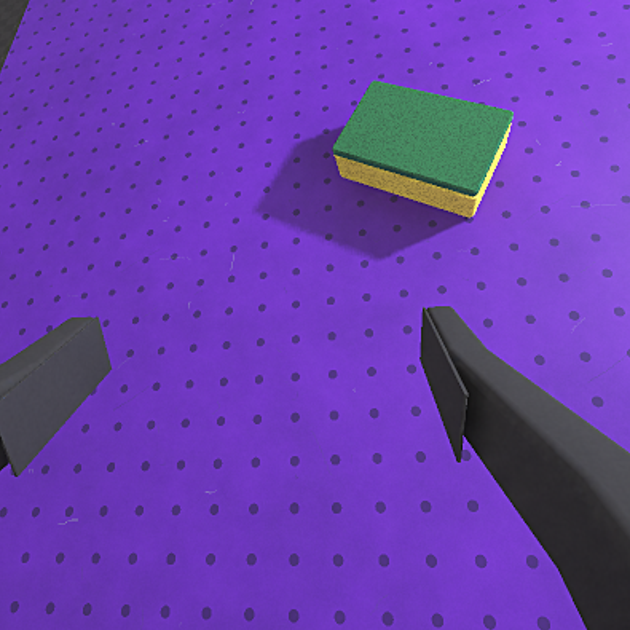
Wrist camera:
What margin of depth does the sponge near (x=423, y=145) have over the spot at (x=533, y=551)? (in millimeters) around 43mm
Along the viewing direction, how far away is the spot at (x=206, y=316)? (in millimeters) around 280mm
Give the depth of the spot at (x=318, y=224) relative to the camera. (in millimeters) around 280mm
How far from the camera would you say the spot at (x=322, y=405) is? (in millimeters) around 244mm
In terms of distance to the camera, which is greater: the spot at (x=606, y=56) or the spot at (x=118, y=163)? the spot at (x=118, y=163)
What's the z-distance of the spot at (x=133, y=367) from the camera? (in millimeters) around 283mm
